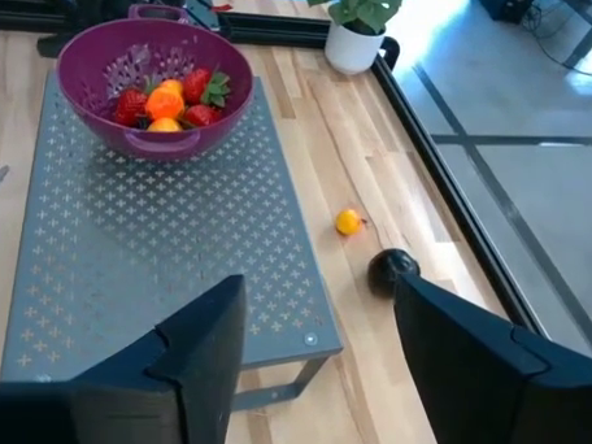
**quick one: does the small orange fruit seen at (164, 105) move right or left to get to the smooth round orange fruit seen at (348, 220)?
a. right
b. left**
a. right

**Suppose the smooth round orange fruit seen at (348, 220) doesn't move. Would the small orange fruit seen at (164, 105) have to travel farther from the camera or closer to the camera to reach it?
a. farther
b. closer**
a. farther

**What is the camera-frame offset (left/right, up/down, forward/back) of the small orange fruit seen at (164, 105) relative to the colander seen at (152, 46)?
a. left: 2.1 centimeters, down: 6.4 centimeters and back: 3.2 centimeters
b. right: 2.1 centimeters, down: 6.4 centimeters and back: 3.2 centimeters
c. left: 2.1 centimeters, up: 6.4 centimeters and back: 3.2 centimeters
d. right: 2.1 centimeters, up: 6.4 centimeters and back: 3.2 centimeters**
b. right: 2.1 centimeters, down: 6.4 centimeters and back: 3.2 centimeters

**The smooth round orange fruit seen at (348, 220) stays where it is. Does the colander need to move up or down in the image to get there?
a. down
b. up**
a. down

